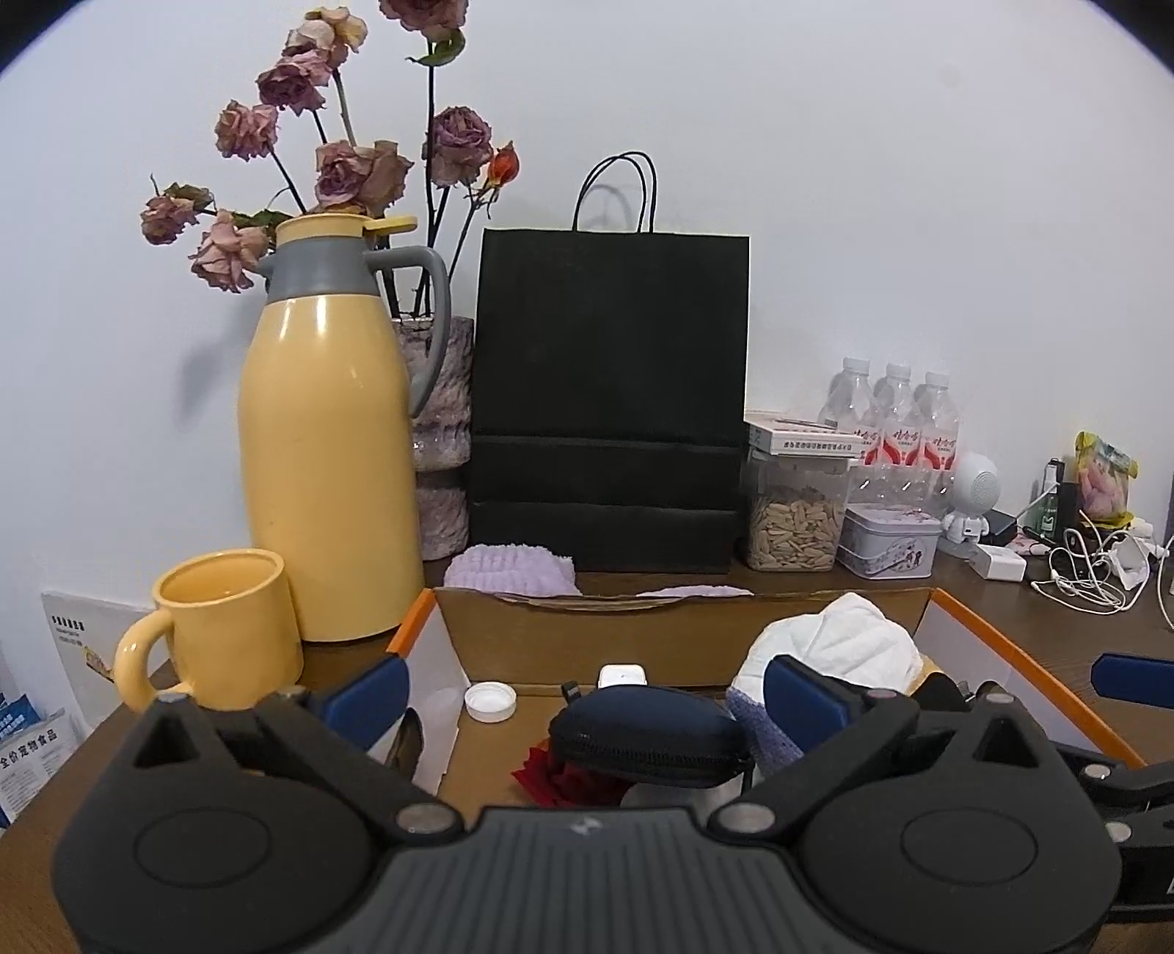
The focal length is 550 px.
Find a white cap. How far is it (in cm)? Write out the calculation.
Pixel: (486, 700)
Endpoints: (464, 701), (516, 701)
Apparent size = 516 − 464 = 52 px
Physical size ≈ 3.0 cm
Distance = focal length × physical size / apparent size = 550 × 3.0 / 52 = 31.7 cm
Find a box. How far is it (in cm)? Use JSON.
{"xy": [882, 544], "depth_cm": 50.8}
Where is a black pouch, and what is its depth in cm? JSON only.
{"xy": [637, 733], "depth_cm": 17.2}
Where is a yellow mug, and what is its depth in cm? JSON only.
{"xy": [226, 617], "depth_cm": 26.5}
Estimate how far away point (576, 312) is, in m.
0.472
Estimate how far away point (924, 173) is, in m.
0.502
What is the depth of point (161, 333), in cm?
55.5
